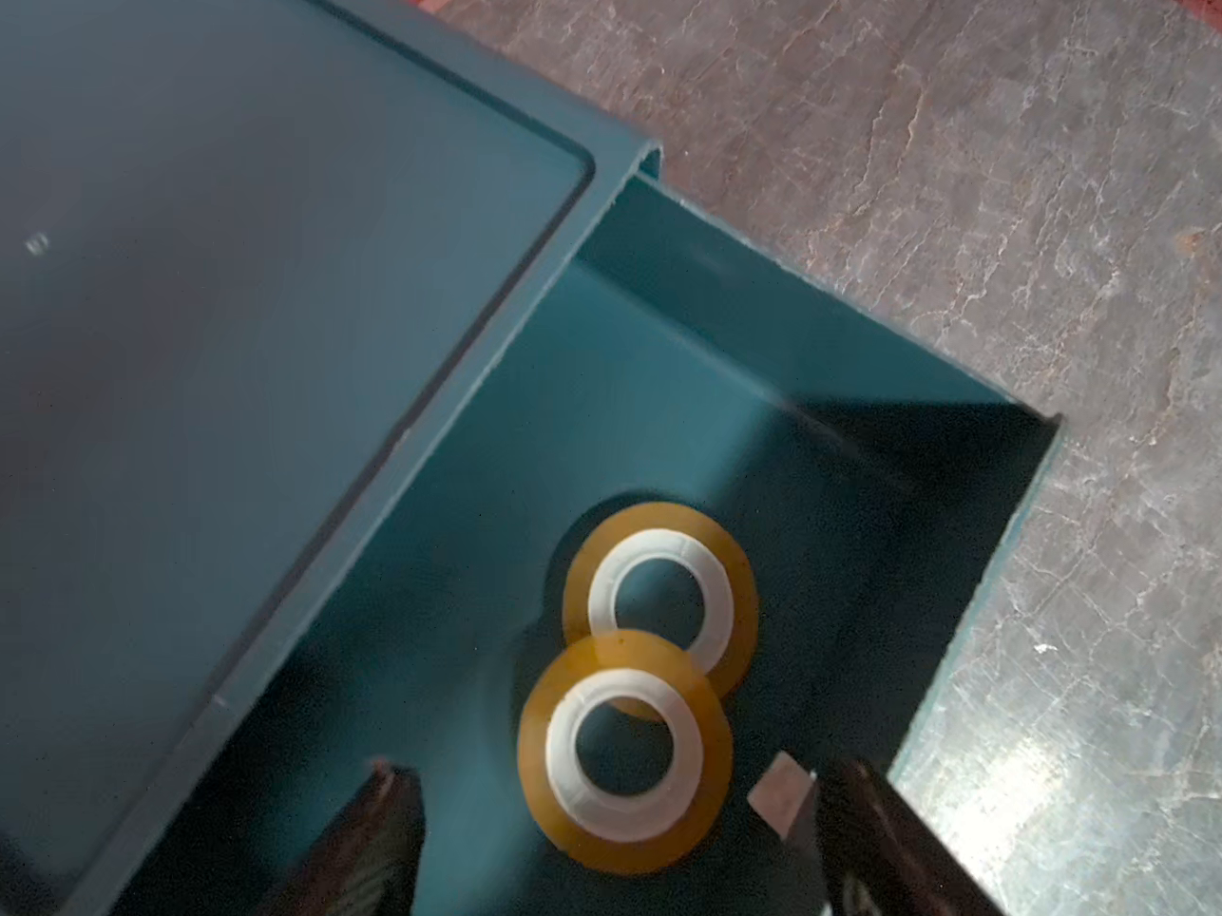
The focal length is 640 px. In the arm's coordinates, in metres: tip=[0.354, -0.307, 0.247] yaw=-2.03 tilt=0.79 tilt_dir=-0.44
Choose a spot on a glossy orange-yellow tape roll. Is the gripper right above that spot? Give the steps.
Glossy orange-yellow tape roll: at (625, 834)
Going straight down, the gripper lands at: (629, 732)
Offset right in the picture ≈ -0.001 m
Offset up in the picture ≈ -0.022 m
Picture right, in the arm's axes = (cos(yaw), sin(yaw)) = (cos(-2.03), sin(-2.03)) = (-0.443, -0.896)
Picture up, in the arm's axes = (-sin(yaw), cos(yaw)) = (0.896, -0.443)
Move = offset right · picture right + offset up · picture up = -0.001 · (-0.443, -0.896) + (-0.022) · (0.896, -0.443) = (-0.019, 0.011) m
Target = tip + move = (0.354, -0.307) + (-0.019, 0.011) = (0.335, -0.296) m
Length of the move = √((-0.019)² + 0.011²) = 0.022 m
Lined up (within 0.02 m)? 0.022 ≥ 0.02, so no
